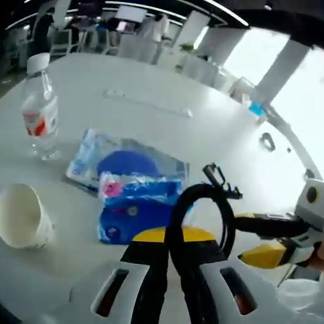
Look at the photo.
How far is the spot at pixel (108, 77) away from the spot at pixel (93, 227) (centimetres)?
52.8 cm.
What's the additional depth of the spot at pixel (129, 139) compared with the spot at pixel (93, 227) (centimetres)?
10.4 cm.
What is the direct line distance between the spot at pixel (142, 119) and the spot at pixel (141, 136) (centimetres)?
6.4 cm.
depth of the spot at pixel (76, 65)
Report lengths in centimetres.
48.3 cm.
